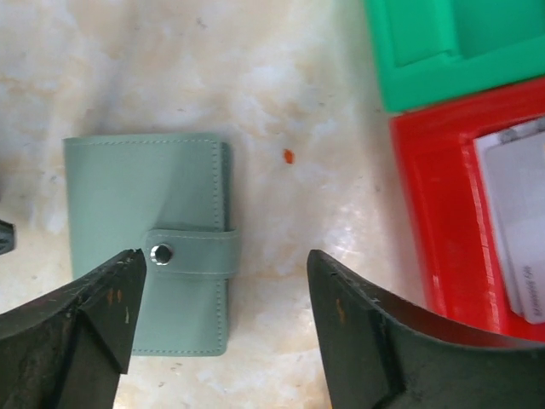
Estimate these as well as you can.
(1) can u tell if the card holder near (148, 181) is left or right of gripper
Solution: Left
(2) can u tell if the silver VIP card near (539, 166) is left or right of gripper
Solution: Right
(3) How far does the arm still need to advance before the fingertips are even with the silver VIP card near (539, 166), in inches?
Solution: 1.3 in
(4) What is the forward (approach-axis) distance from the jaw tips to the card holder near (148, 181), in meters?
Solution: 0.039 m
